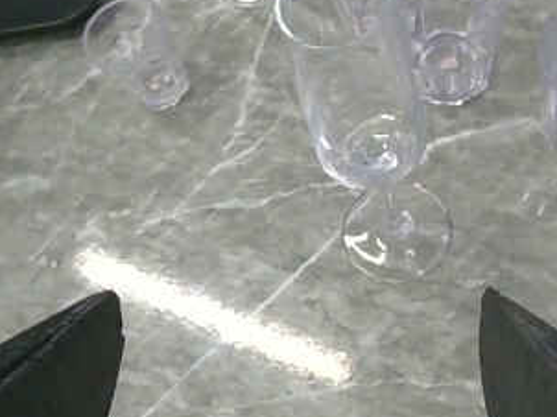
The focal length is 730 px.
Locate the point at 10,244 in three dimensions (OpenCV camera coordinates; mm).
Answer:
(-206, 28, 571)

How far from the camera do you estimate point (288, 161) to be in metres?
0.540

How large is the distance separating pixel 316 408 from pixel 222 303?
0.326 feet

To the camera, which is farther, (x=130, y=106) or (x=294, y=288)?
(x=130, y=106)

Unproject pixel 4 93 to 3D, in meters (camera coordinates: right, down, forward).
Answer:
(-0.233, -0.098, 0.634)

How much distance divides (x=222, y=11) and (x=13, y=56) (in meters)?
0.190

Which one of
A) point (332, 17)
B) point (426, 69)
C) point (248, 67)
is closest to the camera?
point (332, 17)

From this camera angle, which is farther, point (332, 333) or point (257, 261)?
point (257, 261)

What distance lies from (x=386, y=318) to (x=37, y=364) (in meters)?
0.385

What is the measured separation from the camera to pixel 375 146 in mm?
357

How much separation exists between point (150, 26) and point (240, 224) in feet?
0.678

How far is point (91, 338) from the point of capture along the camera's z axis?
0.132m

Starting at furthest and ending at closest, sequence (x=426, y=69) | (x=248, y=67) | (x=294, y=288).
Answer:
(x=248, y=67), (x=426, y=69), (x=294, y=288)

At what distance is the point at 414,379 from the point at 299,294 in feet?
0.316

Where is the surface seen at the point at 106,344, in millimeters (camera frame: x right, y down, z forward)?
(-33, 26, 141)

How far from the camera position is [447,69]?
0.537 metres

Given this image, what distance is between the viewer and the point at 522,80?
1.704 feet

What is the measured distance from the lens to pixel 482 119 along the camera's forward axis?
51.5cm

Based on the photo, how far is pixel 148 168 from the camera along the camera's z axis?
568 millimetres

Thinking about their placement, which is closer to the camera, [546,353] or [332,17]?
[546,353]

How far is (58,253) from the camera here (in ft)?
1.827

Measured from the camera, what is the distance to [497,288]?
1.523ft

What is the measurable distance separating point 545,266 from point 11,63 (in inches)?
18.66
